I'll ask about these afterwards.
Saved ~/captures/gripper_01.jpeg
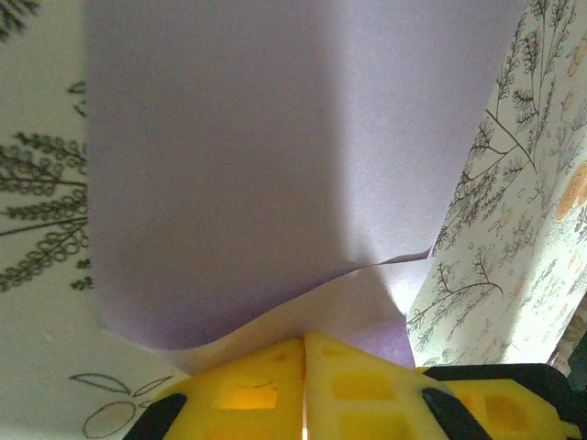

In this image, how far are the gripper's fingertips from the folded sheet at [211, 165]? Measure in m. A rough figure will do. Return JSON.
{"answer_m": 0.06}

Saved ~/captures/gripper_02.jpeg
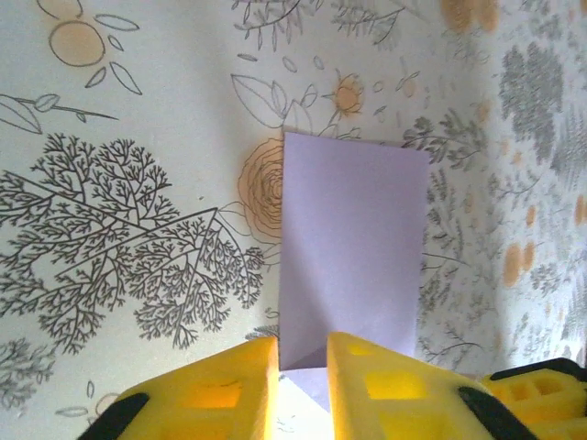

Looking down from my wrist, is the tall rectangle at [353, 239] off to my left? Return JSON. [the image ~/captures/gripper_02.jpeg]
{"answer": false}

